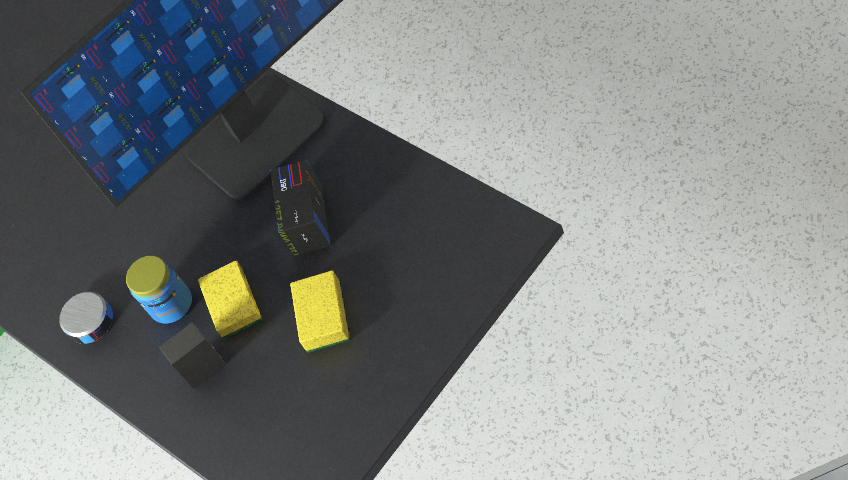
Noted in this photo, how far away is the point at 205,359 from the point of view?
2.496 metres

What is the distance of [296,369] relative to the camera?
2.498 metres

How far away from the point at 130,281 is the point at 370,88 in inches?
57.91

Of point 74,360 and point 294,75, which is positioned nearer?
point 74,360

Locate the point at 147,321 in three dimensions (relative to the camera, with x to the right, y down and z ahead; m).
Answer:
(-0.462, 0.136, 2.619)

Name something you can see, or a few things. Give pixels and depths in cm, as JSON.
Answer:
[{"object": "monitor", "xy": [178, 89], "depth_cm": 254.8}, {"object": "can", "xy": [86, 317], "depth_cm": 261.1}]

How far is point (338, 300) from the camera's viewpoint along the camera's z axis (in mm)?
2498

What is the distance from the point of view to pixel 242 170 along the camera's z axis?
2713 mm

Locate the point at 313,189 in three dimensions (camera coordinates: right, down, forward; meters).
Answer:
(-0.182, -0.083, 2.588)

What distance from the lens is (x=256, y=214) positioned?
267.1 centimetres

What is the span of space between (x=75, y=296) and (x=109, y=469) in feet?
3.293

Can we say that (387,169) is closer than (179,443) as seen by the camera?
No

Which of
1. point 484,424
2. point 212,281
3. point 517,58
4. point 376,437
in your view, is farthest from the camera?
point 517,58

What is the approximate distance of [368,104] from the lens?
3.871 meters

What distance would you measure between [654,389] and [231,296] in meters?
1.108

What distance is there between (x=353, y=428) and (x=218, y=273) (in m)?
0.373

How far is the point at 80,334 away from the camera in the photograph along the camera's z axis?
259.9 centimetres

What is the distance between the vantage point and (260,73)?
104.87 inches
